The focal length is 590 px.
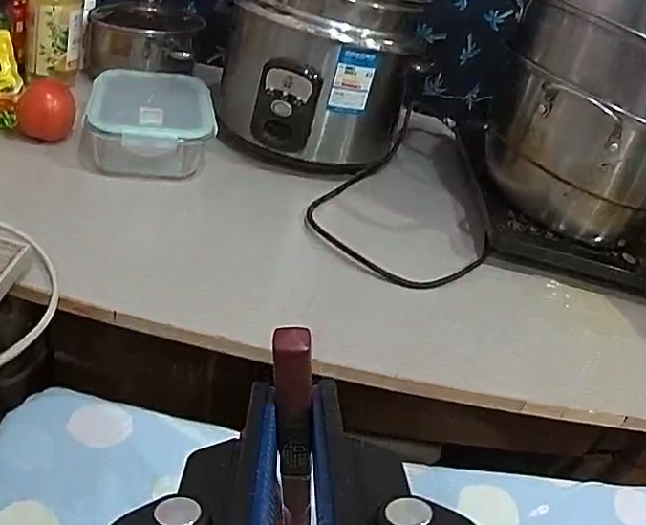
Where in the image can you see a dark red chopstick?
(292, 381)

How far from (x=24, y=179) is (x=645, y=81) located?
2.203 feet

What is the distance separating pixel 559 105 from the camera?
1.928 feet

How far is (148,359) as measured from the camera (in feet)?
1.772

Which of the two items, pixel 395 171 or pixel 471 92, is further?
pixel 471 92

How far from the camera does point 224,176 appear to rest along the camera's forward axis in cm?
67.7

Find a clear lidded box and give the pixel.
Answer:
[149,122]

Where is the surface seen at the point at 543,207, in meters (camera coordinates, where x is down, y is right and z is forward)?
(-0.063, 0.261, 0.660)

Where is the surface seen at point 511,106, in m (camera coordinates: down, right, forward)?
(-0.184, 0.227, 0.660)

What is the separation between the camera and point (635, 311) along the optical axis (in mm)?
659

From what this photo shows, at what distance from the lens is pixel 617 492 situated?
17.74 inches

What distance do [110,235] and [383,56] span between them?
1.197 feet

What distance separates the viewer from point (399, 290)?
0.574m

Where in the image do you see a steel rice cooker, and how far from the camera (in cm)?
(321, 55), 63.0 cm

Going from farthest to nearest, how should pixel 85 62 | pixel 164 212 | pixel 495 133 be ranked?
1. pixel 85 62
2. pixel 495 133
3. pixel 164 212

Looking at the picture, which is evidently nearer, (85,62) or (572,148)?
(572,148)

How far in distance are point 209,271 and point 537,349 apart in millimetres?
326

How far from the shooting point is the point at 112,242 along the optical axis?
528 millimetres

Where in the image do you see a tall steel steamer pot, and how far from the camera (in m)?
(608,103), 0.548 m

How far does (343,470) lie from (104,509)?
1.082 feet

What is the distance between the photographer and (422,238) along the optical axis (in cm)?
66.8
